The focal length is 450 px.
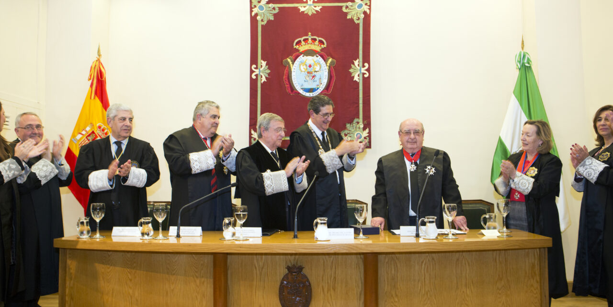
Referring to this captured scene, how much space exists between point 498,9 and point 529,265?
12.1ft

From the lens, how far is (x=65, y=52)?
211 inches

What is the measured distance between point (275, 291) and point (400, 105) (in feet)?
10.9

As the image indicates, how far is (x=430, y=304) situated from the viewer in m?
2.67

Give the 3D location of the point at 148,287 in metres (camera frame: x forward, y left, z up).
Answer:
(2.76, 0.97, -0.82)

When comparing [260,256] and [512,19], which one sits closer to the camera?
[260,256]

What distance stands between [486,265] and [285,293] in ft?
3.98

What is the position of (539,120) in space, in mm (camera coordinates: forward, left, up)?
(3799, -1962, 277)

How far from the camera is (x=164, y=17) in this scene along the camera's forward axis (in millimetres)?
5617

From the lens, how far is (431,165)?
3.57m

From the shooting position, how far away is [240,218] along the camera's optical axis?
9.06ft

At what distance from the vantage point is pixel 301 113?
5324mm

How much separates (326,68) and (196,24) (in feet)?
5.64

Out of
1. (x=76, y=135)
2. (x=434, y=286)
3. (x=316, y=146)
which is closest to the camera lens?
(x=434, y=286)

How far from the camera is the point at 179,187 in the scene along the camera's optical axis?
3617 mm

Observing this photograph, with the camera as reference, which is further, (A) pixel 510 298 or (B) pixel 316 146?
(B) pixel 316 146

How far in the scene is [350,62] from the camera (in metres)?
5.34

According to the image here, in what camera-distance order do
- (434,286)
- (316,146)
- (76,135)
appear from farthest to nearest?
(76,135) → (316,146) → (434,286)

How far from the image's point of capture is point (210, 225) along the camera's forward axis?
3.62 m

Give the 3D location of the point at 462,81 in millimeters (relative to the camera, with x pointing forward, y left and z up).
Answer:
(5344, -1856, 856)

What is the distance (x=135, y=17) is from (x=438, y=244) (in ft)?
15.7

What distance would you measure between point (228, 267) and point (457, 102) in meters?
3.69

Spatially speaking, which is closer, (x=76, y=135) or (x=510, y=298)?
(x=510, y=298)
